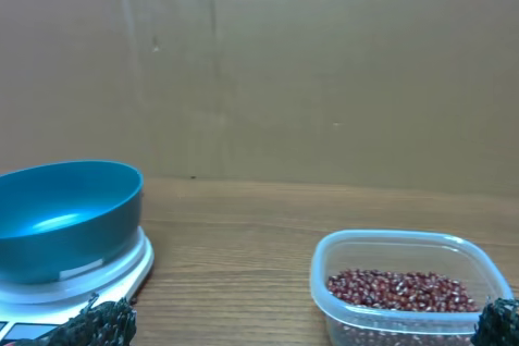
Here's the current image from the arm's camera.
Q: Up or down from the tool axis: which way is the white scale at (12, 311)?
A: Down.
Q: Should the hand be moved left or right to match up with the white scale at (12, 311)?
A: Left.
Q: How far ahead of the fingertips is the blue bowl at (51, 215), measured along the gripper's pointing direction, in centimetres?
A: 28 cm.
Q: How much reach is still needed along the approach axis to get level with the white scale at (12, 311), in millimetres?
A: 164 mm.
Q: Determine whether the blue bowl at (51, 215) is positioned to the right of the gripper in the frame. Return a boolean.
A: False
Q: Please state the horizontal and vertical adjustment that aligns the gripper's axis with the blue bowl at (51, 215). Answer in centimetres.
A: Left by 30 cm, down by 12 cm.
